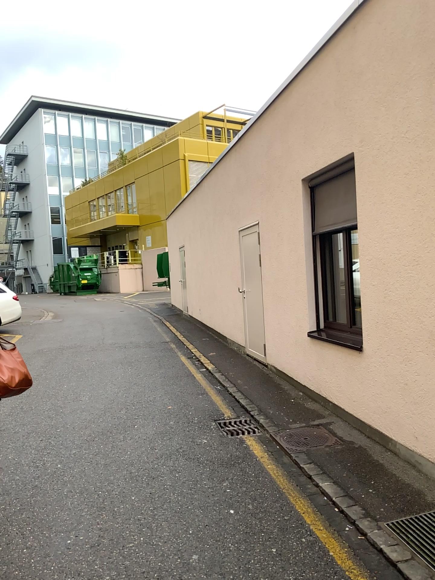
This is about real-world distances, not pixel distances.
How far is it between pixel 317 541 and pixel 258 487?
732 mm

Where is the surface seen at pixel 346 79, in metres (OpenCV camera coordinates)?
(1.14, -1.78, 4.20)

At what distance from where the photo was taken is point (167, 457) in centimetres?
403

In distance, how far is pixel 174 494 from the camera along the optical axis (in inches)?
133

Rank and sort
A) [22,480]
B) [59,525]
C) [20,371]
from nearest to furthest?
[59,525]
[20,371]
[22,480]

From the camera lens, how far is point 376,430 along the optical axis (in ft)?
13.6

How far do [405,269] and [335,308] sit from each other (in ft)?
4.64

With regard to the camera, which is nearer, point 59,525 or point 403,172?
point 59,525

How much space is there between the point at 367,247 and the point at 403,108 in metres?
1.12

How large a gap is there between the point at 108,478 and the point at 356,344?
2362 mm

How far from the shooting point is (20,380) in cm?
327

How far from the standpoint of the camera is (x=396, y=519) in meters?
2.93

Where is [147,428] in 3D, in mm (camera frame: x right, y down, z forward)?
(-688, 1435, 4781)

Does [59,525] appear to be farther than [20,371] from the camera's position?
No

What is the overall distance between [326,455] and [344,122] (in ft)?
9.39

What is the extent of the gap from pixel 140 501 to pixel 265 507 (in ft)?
2.77

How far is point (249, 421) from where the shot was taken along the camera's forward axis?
4.92m

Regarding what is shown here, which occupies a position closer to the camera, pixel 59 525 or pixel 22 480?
pixel 59 525

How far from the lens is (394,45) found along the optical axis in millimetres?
3477

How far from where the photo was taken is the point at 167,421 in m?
4.99

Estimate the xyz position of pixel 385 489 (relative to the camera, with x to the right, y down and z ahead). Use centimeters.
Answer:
(115, 141, 329)

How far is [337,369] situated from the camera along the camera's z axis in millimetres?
4738

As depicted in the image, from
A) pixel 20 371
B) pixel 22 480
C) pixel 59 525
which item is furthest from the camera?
pixel 22 480
